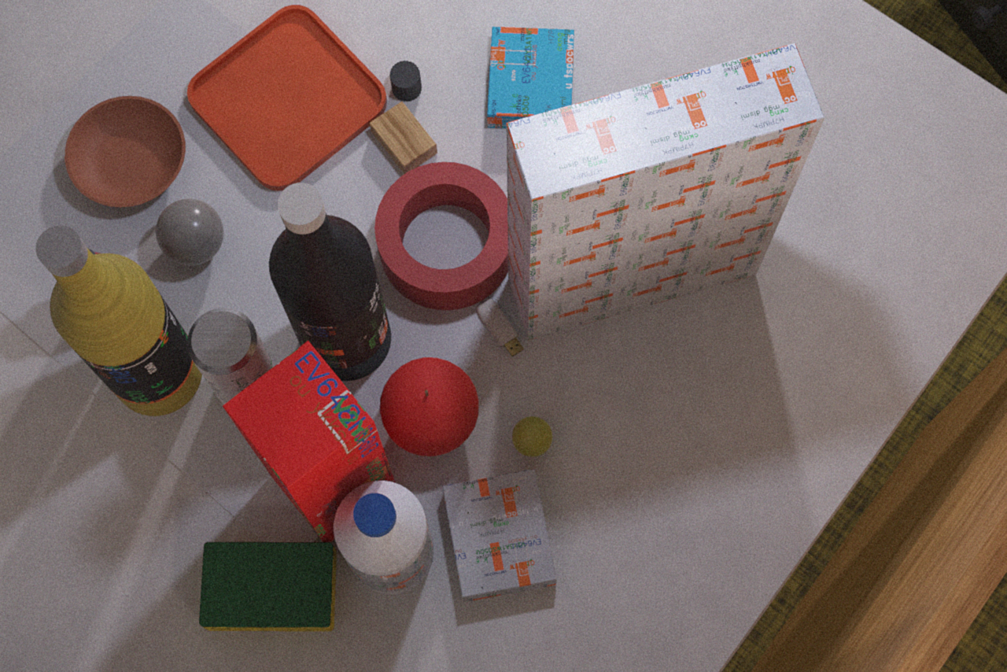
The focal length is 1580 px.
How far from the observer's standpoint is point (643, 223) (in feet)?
3.744

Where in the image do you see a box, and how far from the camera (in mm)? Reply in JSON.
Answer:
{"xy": [310, 436], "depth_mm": 1076}

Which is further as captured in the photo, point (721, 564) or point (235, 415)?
point (721, 564)

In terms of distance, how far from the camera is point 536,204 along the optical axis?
41.11 inches

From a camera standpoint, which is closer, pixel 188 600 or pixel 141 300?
pixel 141 300

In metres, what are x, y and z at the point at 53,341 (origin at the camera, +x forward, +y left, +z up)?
(1.337, 0.380, -0.005)

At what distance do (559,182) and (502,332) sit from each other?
309 mm

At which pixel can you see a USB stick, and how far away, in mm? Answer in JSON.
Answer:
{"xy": [499, 326], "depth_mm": 1330}

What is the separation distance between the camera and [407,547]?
1159 mm

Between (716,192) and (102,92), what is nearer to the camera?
(716,192)

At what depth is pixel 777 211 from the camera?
47.46 inches

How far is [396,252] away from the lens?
1.307 metres

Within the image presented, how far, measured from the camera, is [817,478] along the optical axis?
129.8 centimetres

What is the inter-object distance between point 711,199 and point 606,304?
19.1 centimetres

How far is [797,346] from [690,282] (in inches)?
4.23

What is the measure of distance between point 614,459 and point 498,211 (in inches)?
8.92

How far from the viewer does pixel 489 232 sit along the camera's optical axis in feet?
4.303

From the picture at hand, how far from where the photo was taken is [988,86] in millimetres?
1401

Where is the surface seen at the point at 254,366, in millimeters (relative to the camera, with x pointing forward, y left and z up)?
(1213, 191, -23)
